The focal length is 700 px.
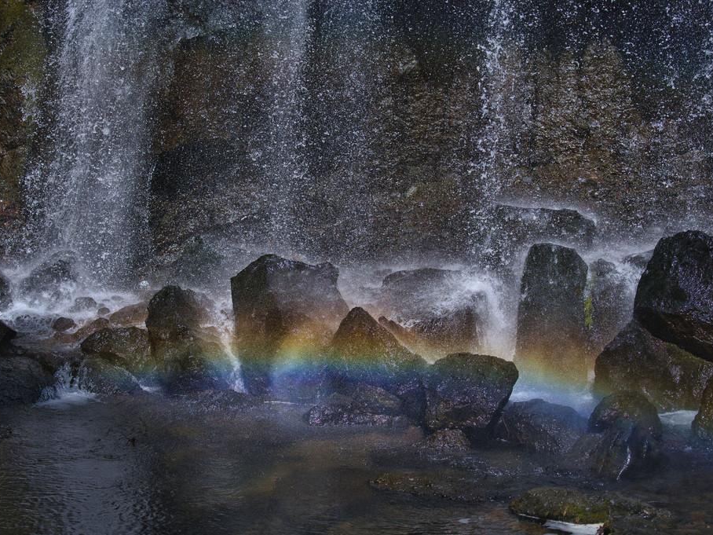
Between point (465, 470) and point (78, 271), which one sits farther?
point (78, 271)

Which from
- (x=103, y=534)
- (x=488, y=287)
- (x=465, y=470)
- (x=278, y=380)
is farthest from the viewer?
(x=488, y=287)

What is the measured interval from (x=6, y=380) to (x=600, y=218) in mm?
7933

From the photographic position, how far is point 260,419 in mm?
6595

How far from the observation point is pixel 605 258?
9746mm

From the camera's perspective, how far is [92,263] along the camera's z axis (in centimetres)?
1079

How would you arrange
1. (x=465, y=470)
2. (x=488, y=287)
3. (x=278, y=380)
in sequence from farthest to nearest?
(x=488, y=287)
(x=278, y=380)
(x=465, y=470)

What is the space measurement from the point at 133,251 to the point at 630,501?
27.8 ft

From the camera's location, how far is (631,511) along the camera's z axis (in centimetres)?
434

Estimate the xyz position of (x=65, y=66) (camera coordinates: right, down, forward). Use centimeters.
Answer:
(-446, -308, 1076)

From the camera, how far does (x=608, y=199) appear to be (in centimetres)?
1022

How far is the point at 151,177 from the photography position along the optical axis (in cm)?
1094

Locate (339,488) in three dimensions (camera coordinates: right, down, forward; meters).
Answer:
(-0.12, 1.51, 4.83)

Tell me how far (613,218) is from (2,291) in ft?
28.8

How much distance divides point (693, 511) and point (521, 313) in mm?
4124

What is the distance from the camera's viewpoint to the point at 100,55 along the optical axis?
1074 centimetres

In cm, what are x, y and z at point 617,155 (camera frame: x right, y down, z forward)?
(375, -161, 1015)

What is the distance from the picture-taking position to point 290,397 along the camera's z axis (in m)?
7.32

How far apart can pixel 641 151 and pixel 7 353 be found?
8.72 meters

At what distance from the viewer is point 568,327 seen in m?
8.16

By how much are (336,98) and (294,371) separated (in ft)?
16.1

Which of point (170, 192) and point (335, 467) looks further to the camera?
point (170, 192)
